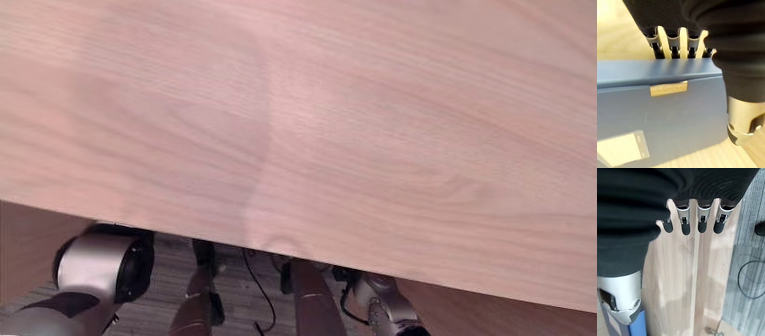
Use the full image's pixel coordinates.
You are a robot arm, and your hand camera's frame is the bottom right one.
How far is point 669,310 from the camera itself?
0.293m

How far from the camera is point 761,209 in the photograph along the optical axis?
1.708 ft

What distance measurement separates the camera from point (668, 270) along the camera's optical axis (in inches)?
10.37

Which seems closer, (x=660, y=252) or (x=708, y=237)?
(x=660, y=252)

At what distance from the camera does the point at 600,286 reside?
0.197 feet

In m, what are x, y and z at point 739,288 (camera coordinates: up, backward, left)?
(-0.212, -0.640, -0.339)

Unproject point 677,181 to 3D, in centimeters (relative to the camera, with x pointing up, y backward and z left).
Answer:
(3.4, -5.6, 0.2)

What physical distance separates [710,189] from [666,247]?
0.624ft

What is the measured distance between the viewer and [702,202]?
0.370 feet

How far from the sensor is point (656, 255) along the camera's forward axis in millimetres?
270

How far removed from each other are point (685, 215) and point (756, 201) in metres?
0.542

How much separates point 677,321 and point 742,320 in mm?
591

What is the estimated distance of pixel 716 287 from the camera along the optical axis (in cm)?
63.5

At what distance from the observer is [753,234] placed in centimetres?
55.7

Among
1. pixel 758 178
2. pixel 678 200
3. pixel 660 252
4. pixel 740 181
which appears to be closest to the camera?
pixel 740 181

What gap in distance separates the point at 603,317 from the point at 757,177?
0.876m

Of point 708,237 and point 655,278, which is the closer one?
point 655,278
